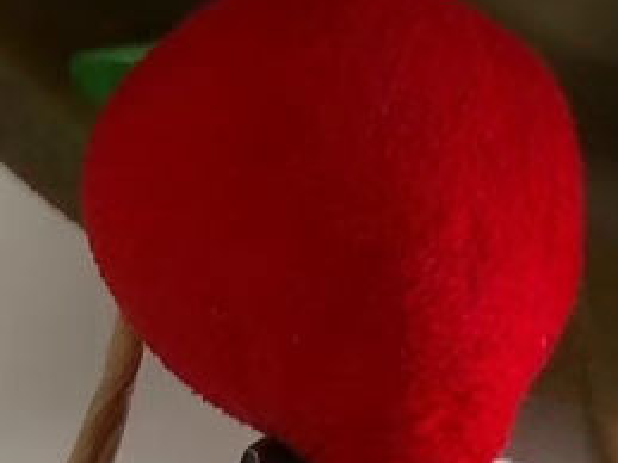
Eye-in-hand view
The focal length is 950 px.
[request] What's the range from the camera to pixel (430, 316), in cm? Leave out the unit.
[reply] 7.4
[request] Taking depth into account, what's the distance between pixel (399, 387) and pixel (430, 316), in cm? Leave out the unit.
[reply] 0.7
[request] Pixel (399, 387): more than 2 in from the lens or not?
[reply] Yes
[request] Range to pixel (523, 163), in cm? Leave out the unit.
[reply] 8.4
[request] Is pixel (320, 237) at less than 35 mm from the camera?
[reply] No
